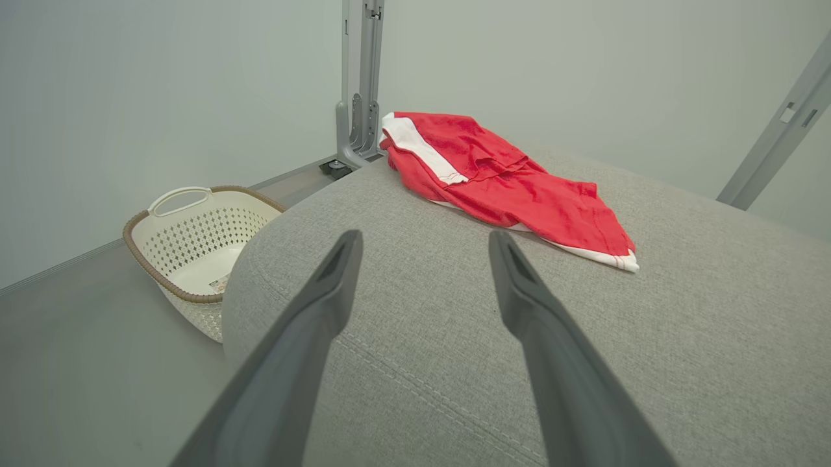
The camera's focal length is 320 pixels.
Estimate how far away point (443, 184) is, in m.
0.333
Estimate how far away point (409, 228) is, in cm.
29.5
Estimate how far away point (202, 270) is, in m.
0.685
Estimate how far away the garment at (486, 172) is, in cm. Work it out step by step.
Real size ≈ 27.4 cm
Opposite edges: (383, 133), (619, 224)
Size in the image = √((619 − 383)² + (224 − 133)²) = 253 px
Depth = focal length × real size ÷ size in the image = 320 × 27.4 ÷ 253 = 34.7 cm
